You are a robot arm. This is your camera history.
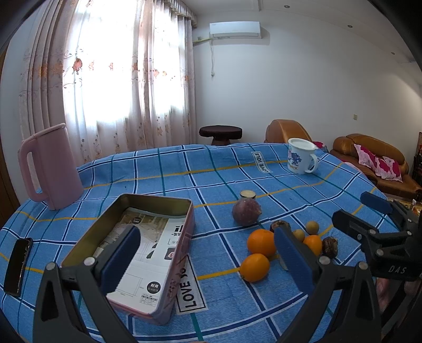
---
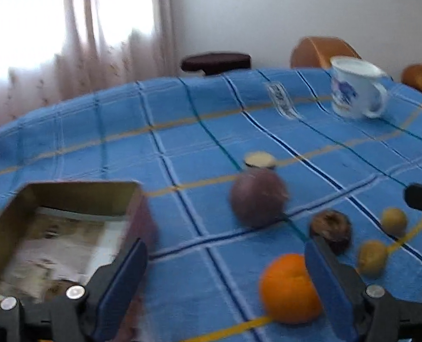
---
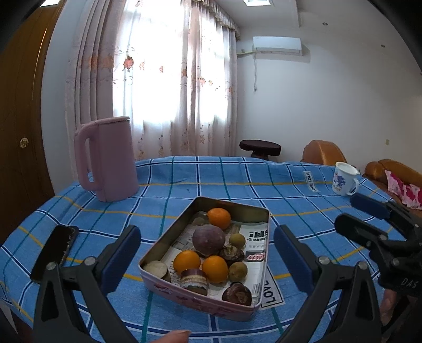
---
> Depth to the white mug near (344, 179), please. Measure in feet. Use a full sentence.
Seen from the camera, the white mug near (344, 179) lies at a depth of 1.3 feet.
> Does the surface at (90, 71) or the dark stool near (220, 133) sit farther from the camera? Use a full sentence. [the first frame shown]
Of the surface at (90, 71) and the dark stool near (220, 133), the one sitting further away is the dark stool near (220, 133).
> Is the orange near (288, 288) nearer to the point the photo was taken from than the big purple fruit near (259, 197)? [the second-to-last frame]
Yes
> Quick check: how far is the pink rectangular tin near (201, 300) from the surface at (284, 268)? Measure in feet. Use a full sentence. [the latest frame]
The segment joining the pink rectangular tin near (201, 300) and the surface at (284, 268) has a length of 0.5 feet.
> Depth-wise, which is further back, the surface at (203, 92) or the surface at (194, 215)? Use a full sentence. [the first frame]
Depth comparison of the surface at (203, 92) and the surface at (194, 215): the farther is the surface at (203, 92).
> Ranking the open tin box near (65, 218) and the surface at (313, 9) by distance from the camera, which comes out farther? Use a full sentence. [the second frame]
Checking the open tin box near (65, 218) against the surface at (313, 9), the farther from the camera turns out to be the surface at (313, 9).
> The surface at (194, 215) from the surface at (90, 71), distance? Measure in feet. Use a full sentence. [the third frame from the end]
The estimated distance from the surface at (90, 71) to the surface at (194, 215) is 4.0 feet.
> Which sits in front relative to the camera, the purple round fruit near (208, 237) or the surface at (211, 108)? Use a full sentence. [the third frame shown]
Comparing how far the purple round fruit near (208, 237) and the surface at (211, 108) are from the camera, the nearer is the purple round fruit near (208, 237).
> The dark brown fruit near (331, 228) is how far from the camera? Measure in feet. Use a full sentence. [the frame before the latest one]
The z-distance from the camera to the dark brown fruit near (331, 228) is 0.6 feet.
